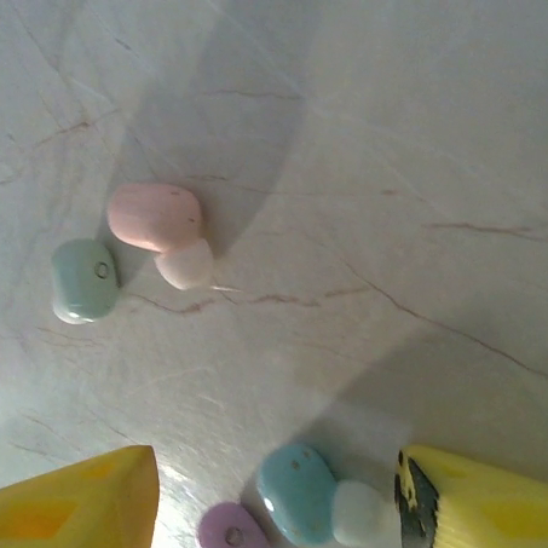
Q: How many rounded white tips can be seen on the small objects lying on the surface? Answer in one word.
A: Two
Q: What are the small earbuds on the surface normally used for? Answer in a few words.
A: Listening to audio
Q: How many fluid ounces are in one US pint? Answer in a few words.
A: 16 fluid ounces
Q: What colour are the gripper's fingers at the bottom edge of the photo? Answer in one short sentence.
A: The gripper's fingers are yellow.
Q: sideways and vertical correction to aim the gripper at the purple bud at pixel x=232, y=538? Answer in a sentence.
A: Move the gripper 0.4 inches to the left and 1.3 inches down.
